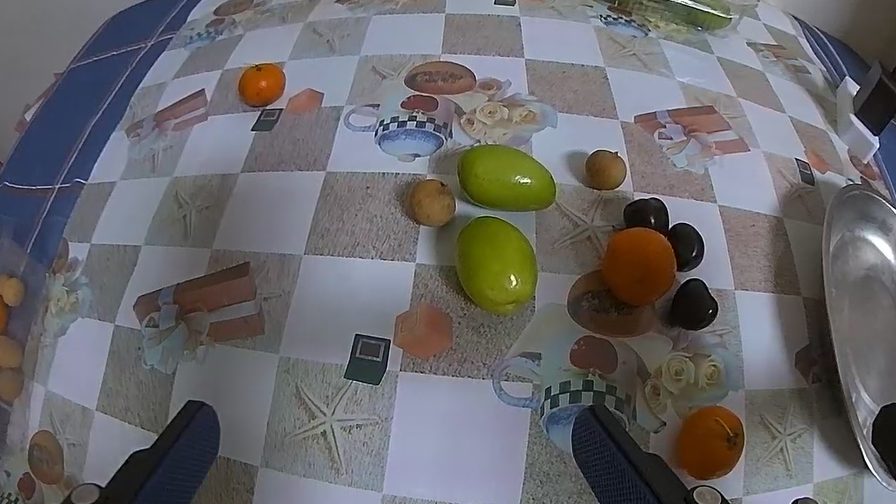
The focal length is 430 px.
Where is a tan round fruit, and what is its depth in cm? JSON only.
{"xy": [432, 203], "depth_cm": 22.6}
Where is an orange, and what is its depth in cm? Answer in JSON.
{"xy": [640, 265], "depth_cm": 18.5}
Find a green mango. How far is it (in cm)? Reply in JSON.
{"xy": [501, 178], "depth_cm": 21.7}
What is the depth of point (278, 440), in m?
0.206
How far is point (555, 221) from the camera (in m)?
0.235
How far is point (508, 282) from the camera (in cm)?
19.2
